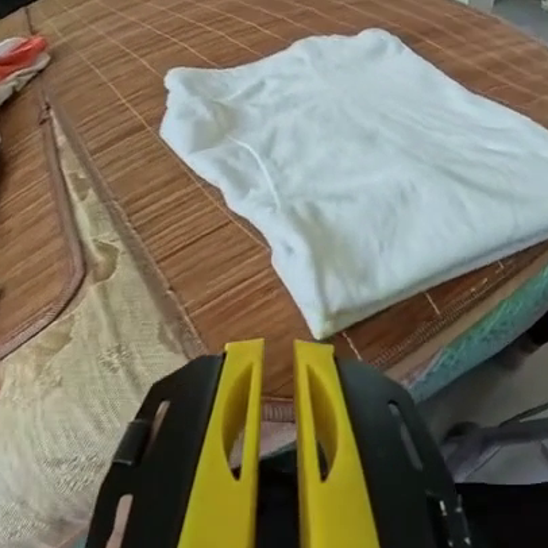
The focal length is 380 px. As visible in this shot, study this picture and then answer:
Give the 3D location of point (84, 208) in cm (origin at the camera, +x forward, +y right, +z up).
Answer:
(40.7, -21.4, 8.1)

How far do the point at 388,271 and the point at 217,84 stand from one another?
37.4 cm

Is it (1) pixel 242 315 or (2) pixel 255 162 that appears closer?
(1) pixel 242 315

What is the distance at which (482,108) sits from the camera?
1.344 feet

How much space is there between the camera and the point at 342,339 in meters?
0.259

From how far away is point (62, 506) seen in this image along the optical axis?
21.2 cm

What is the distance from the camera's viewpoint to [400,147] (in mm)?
363

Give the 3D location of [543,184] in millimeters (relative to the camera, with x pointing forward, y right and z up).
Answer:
(304, 247, 95)

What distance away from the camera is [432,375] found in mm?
291

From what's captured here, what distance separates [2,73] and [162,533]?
879 millimetres

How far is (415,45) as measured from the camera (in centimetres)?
59.0

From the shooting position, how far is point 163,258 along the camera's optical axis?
0.339 m

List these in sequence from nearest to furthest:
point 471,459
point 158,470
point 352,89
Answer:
point 158,470 → point 352,89 → point 471,459

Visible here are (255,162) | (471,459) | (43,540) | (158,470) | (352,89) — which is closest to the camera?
(158,470)

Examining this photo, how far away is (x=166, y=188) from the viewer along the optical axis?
0.407 m

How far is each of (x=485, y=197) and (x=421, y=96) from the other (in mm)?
219

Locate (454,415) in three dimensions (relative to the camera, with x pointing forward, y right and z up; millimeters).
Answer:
(903, 487, -359)

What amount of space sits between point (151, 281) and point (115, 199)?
0.147 m

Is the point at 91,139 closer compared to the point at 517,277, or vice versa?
the point at 517,277

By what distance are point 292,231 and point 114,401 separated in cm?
16.9

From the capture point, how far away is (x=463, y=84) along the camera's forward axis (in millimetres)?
508

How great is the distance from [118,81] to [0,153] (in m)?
0.222

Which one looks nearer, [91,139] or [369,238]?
[369,238]
